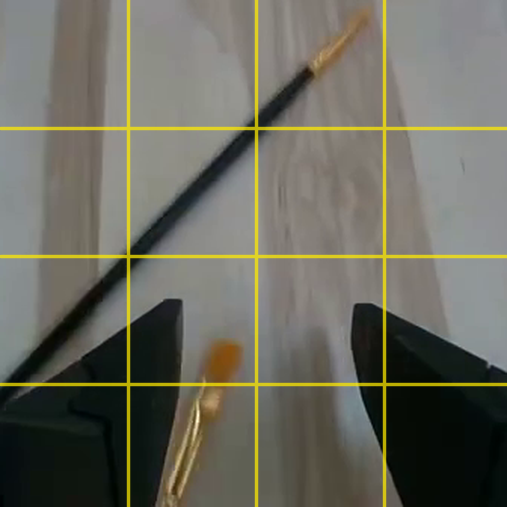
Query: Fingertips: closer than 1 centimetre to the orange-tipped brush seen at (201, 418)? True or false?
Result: false
